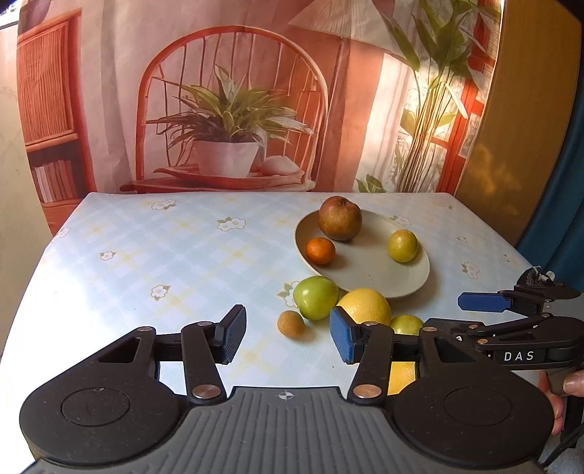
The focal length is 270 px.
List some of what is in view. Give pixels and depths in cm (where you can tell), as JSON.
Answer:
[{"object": "large yellow citrus", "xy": [365, 305], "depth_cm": 24.4}, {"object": "cream plate", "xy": [387, 281], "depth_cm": 34.2}, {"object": "wooden panel", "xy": [526, 109]}, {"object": "brown apple", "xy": [340, 218], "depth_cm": 37.0}, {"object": "table", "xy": [153, 255], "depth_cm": 33.5}, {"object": "yellow-green citrus", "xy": [402, 245], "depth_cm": 35.7}]

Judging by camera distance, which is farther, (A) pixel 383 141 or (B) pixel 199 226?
(A) pixel 383 141

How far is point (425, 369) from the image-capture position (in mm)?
67

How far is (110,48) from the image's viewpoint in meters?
0.340

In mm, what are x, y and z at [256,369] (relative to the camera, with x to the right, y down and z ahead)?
(-28, 114, 235)

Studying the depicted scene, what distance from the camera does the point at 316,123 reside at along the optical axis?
1.813ft

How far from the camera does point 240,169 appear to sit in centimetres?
58.1

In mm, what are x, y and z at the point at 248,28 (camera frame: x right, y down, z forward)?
(-71, -412, 390)

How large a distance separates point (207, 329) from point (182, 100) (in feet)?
1.684

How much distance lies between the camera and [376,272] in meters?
0.356

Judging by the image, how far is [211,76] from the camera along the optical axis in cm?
44.1

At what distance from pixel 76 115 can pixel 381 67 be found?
0.673 metres

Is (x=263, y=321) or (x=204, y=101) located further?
(x=204, y=101)

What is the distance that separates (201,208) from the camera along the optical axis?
43.7cm

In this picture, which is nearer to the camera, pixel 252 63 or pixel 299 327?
pixel 299 327

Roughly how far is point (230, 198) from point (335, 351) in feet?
1.069

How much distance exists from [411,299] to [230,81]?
49.5 cm

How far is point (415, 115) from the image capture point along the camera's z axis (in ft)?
1.903
